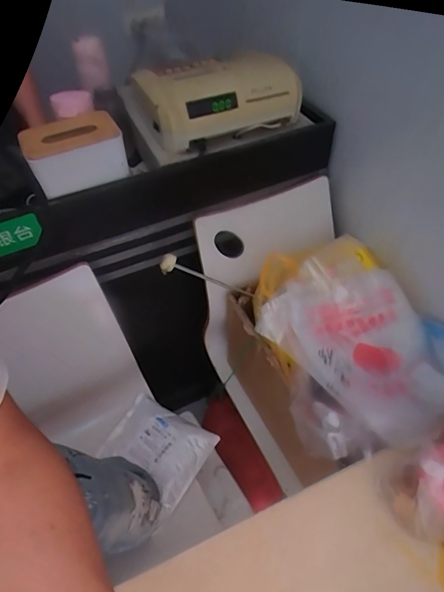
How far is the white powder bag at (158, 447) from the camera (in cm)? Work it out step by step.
Opposite edges: (116, 426), (194, 479)
Actual size ~ 20.7 cm
Size in the image = sqrt((194 - 116)**2 + (479 - 426)**2) = 94 px
Focal length ~ 400 px
Distance = focal length * actual size / size in the image = 400 * 20.7 / 94 = 88.1 cm
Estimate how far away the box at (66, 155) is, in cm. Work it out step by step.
Opposite edges: (29, 167), (123, 139)
Actual size ~ 16.9 cm
Size in the image = sqrt((123 - 29)**2 + (167 - 139)**2) = 98 px
Distance = focal length * actual size / size in the image = 400 * 16.9 / 98 = 69.0 cm
